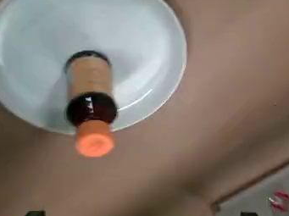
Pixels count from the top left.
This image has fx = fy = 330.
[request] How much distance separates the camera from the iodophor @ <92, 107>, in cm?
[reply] The depth is 27.0 cm.
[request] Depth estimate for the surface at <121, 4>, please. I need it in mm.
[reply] That's 284 mm.
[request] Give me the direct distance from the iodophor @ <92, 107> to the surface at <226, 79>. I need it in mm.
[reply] ~181 mm
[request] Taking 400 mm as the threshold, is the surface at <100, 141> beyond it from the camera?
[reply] no
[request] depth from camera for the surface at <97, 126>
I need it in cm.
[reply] Approximately 26.2 cm.
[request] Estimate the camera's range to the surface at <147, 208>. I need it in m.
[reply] About 0.569 m.
